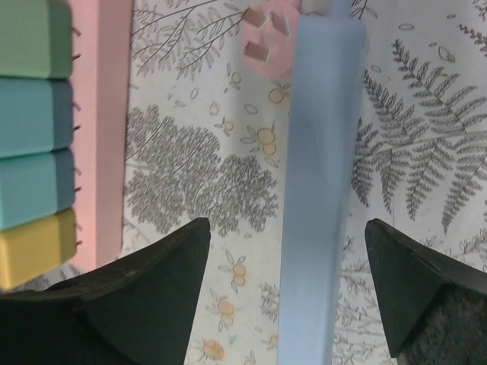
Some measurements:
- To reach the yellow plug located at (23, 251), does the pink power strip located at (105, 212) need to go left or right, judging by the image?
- Left
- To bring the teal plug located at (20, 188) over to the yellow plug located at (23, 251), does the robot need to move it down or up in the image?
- Down
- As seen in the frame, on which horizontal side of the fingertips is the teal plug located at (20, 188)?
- Left
